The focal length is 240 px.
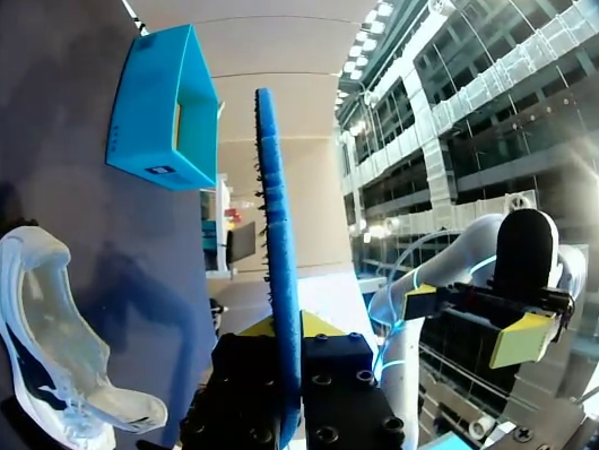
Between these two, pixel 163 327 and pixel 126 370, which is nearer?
pixel 126 370

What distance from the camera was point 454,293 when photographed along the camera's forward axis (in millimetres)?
186

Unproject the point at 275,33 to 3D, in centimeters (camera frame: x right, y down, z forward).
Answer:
(-19.6, -161.0, 152.9)

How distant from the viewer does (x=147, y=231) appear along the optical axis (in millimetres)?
475

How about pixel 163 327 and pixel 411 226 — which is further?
pixel 411 226

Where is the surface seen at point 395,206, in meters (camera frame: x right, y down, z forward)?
(2.688, -0.514, 6.346)

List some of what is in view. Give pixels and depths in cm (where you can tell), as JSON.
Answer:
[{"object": "insole", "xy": [278, 282], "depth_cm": 7.2}, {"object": "shoe", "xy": [44, 328]}]

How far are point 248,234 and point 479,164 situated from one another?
4.760 m

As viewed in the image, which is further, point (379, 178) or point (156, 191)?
point (379, 178)

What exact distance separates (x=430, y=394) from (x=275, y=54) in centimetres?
777.1

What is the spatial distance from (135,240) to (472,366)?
638.5 centimetres

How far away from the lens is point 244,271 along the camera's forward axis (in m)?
2.243

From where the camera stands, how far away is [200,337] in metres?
0.763

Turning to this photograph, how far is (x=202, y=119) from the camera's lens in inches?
26.55

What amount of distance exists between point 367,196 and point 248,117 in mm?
5784

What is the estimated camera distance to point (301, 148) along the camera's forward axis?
2.701 meters

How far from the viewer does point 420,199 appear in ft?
17.635

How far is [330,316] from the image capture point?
6.128 feet
